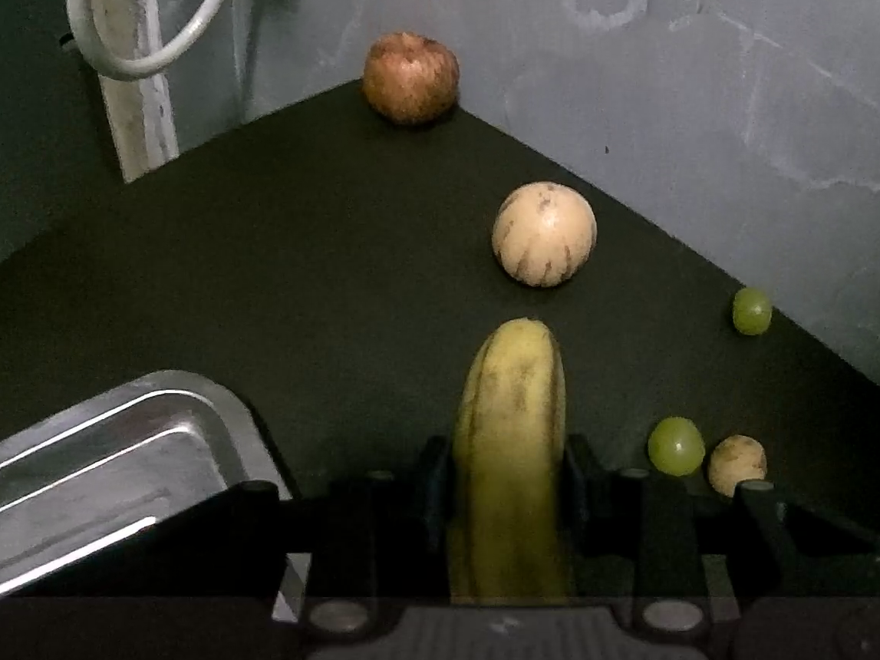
Can you measure the small tan fruit at [545, 232] to the yellow banana at [506, 554] (metres)? Just the number.
0.171
Give me the depth of the small tan fruit at [545, 232]. I need it in metres. Just the number.
0.266
With the gripper opened to 0.02 m, will the small tan fruit at [545, 232] fit between the fingers? Write 1 for yes and 0 for no.
0
